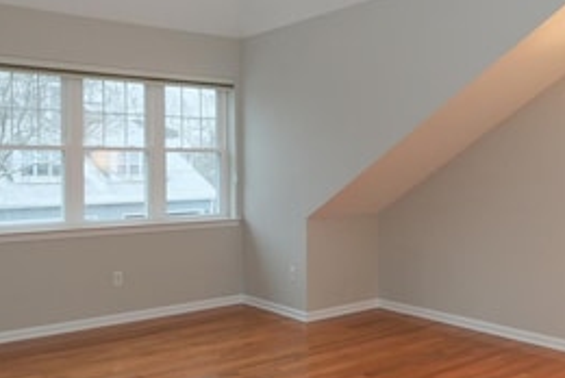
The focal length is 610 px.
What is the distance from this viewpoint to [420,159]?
459cm

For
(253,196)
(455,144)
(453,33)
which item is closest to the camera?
(453,33)

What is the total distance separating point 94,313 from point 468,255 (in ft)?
9.53

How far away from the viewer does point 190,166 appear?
5377 mm

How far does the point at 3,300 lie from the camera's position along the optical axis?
433 cm

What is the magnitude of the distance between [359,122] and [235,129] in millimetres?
1479

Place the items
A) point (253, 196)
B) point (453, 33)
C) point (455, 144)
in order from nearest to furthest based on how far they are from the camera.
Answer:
point (453, 33) < point (455, 144) < point (253, 196)

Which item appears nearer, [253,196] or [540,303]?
[540,303]

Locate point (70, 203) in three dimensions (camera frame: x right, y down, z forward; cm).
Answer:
(-163, 11, 469)

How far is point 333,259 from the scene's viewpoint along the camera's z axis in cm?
510

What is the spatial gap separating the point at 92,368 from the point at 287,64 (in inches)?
108

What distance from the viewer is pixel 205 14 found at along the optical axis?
16.5 ft

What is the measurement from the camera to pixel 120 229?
485 centimetres

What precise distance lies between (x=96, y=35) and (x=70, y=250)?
5.39 feet

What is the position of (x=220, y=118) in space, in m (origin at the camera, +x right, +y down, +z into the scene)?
(-0.56, -0.64, 5.53)

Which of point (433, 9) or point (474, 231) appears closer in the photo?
point (433, 9)

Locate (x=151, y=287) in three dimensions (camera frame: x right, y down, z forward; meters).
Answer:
(-1.08, 0.81, 5.01)

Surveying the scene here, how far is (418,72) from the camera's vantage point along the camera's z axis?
3.97 m

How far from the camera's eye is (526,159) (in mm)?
4316

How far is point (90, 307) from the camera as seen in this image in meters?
4.72

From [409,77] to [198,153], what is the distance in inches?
84.1

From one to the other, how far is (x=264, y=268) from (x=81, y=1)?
260cm

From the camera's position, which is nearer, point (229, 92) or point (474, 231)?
point (474, 231)
